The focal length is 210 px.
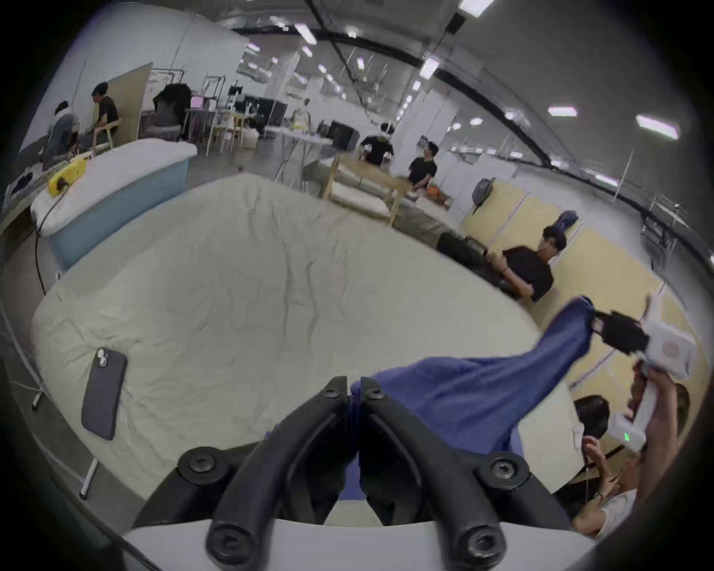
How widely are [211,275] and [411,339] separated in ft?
1.624

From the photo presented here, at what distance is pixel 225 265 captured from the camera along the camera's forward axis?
426mm

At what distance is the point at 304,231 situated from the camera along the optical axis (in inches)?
26.66

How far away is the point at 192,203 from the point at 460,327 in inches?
39.02

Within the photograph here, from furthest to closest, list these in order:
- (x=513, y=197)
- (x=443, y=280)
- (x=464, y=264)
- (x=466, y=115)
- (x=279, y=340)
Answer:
(x=466, y=115), (x=513, y=197), (x=464, y=264), (x=443, y=280), (x=279, y=340)

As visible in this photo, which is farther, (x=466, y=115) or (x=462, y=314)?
(x=466, y=115)

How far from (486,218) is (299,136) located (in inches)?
101.96

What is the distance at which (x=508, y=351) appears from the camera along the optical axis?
67.3 centimetres

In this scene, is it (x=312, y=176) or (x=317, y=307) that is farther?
(x=312, y=176)

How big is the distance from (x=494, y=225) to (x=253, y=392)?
9.872ft

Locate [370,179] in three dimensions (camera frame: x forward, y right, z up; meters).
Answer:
(1.144, 0.077, 0.632)

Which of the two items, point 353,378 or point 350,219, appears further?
point 350,219

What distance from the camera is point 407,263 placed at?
824 millimetres

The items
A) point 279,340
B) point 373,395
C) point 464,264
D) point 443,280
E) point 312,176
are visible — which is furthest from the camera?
point 312,176

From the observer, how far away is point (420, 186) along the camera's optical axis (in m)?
3.121

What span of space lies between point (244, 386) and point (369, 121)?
761.7 centimetres

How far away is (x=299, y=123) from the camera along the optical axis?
138.1 cm

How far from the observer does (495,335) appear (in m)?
0.718

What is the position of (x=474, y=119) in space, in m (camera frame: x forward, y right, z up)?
(4.783, 3.841, 5.456)

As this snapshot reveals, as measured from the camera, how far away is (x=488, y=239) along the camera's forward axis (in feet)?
7.821

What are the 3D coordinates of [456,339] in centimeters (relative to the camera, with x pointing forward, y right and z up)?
(59.0, 30.5, -16.1)

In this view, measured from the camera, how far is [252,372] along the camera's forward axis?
299 mm

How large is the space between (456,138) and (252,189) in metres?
7.327
